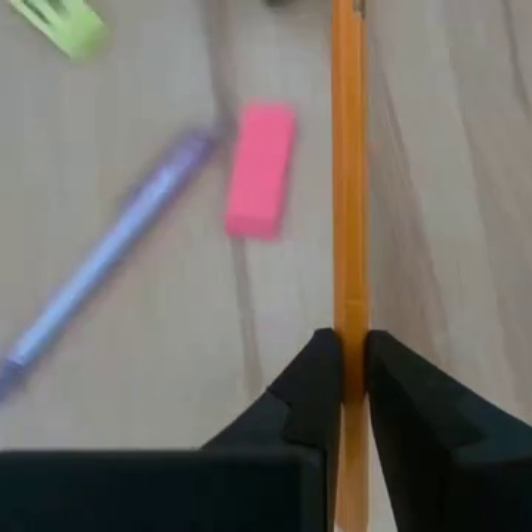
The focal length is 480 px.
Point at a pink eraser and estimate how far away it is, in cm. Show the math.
Pixel: (266, 127)
Edges: (251, 235), (271, 103)
Span in the image = √((271 - 251)² + (235 - 103)²) = 134 px
Real span ≈ 5.0 cm
Distance = focal length · real span / span in the image = 480 · 5.0 / 134 = 17.9 cm
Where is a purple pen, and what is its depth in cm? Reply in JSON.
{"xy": [186, 155], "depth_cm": 17.8}
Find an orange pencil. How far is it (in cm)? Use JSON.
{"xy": [348, 34], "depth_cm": 9.5}
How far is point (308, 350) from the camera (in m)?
0.10
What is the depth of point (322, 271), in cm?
17.5
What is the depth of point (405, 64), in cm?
18.4
